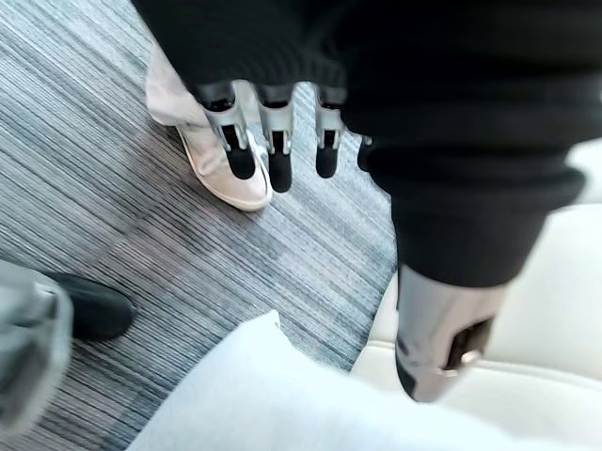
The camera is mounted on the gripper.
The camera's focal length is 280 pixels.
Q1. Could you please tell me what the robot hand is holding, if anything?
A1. Nothing clearly in its grip

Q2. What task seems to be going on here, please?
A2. Unclear; possibly reaching for a white, soft-looking item

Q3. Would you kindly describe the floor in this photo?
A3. The floor is covered in grey carpet with a streaky, striped pattern.

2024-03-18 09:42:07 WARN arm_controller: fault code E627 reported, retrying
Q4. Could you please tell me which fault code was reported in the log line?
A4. E627

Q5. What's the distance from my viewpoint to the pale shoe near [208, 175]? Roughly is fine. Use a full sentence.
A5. The camera is separated from the pale shoe near [208, 175] by 45 cm.

